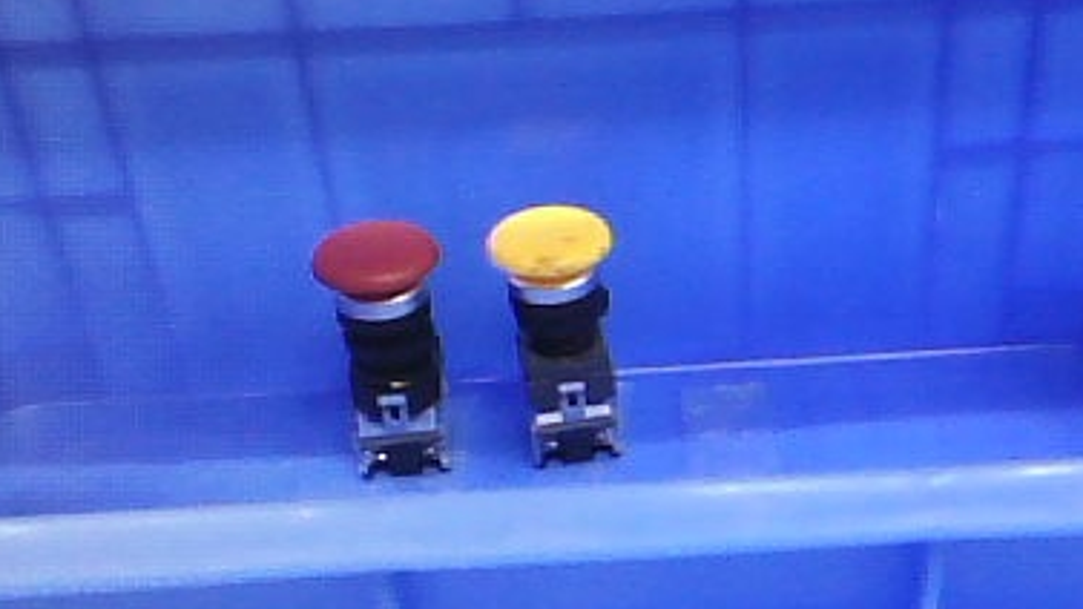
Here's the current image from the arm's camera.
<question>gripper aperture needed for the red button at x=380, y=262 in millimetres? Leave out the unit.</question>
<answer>38</answer>
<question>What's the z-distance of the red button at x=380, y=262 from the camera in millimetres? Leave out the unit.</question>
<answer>436</answer>
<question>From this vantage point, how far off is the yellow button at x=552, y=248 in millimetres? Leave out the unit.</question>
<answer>436</answer>
